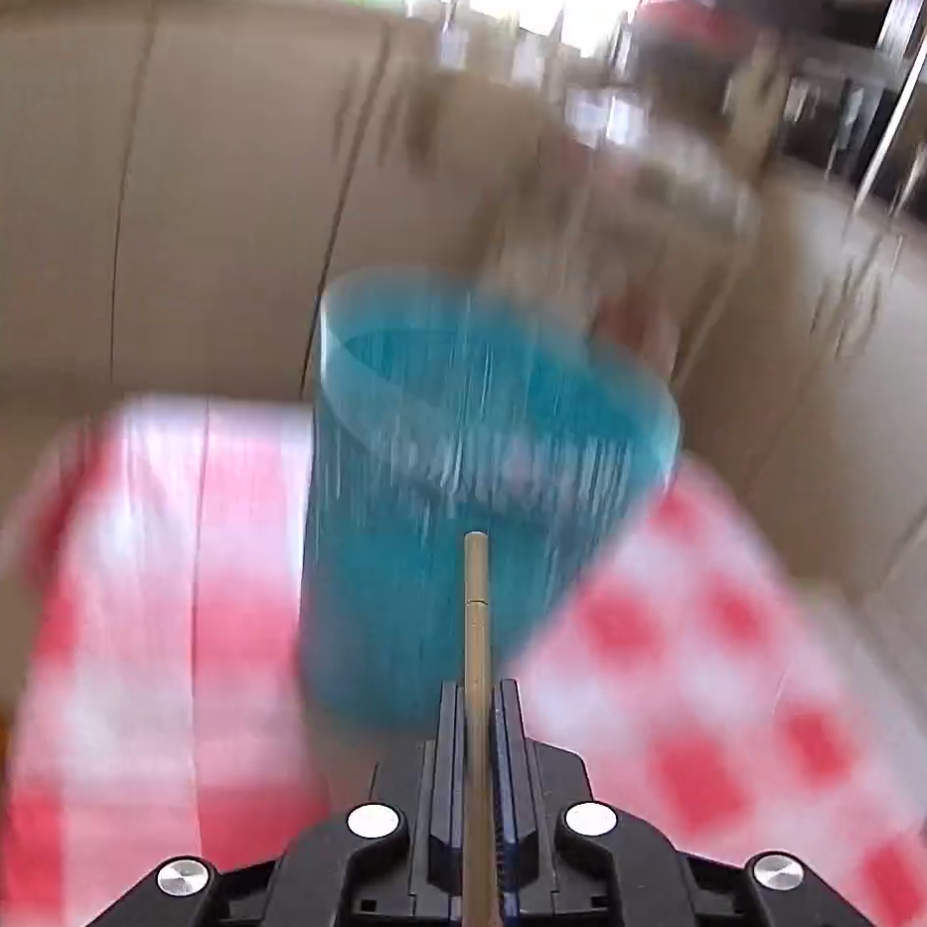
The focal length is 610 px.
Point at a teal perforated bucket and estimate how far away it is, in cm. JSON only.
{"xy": [463, 416], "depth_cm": 27.5}
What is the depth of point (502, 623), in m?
0.207
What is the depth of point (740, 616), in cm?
41.4
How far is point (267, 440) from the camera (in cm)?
39.2
